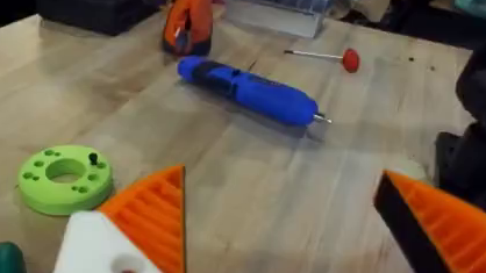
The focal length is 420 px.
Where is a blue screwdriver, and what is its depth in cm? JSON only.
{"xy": [271, 98], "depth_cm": 53.2}
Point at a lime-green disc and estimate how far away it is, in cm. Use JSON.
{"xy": [64, 178], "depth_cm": 42.8}
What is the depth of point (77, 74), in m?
0.614
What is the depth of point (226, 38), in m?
0.769
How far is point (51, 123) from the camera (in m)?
0.510
